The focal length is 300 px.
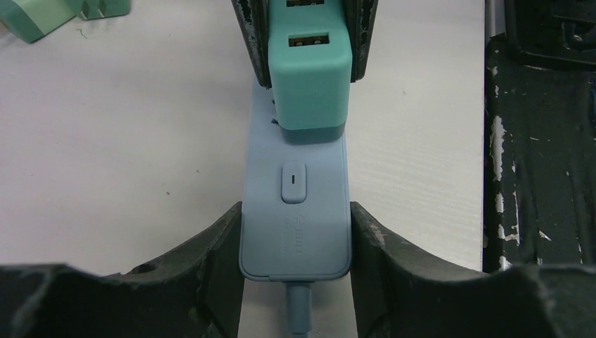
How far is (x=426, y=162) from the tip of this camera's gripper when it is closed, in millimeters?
84

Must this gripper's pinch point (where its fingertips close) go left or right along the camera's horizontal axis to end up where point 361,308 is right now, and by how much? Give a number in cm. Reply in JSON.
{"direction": "right", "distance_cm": 2.3}

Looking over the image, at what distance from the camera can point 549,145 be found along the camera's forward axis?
0.593 ft

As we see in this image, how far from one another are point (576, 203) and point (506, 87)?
8.4cm

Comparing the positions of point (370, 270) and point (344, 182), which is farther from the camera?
point (344, 182)

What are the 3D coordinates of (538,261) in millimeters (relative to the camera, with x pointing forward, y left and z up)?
(150, -118, -45)

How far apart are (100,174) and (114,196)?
0.019 metres

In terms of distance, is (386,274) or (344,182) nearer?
(386,274)

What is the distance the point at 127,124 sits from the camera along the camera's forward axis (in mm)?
197

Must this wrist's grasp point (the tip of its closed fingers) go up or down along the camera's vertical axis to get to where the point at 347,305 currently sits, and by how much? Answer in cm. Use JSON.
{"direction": "down", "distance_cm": 4.6}

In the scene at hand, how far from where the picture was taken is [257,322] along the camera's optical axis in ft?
0.463

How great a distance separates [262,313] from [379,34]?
0.688 feet

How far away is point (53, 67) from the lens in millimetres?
224

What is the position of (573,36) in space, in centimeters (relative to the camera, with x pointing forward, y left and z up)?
(21.4, -19.2, 9.4)

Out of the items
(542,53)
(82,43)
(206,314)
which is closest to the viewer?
(206,314)

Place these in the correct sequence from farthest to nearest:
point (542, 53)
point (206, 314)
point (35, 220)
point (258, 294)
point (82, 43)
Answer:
point (82, 43) > point (542, 53) > point (35, 220) > point (258, 294) > point (206, 314)

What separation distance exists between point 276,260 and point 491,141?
154 millimetres

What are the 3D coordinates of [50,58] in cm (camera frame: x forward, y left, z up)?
(22.9, 19.2, 8.4)

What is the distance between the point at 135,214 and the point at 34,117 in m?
0.111

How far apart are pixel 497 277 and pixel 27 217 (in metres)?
0.221

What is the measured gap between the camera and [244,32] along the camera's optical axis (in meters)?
0.092

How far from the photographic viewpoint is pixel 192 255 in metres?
0.083

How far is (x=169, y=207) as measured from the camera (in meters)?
0.169

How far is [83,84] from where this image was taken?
0.706 feet

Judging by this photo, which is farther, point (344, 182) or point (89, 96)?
point (89, 96)

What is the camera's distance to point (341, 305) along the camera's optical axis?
144 millimetres

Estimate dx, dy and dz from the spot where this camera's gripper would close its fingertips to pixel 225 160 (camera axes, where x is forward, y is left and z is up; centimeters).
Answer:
(3.4, 4.4, 2.5)
